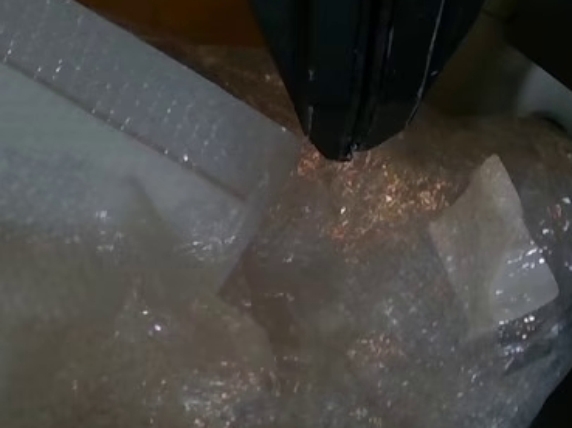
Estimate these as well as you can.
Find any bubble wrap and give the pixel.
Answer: (x=109, y=357)
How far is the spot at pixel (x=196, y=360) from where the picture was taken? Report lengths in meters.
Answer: Seen from the camera, the spot at pixel (x=196, y=360) lies at a depth of 0.317 metres.
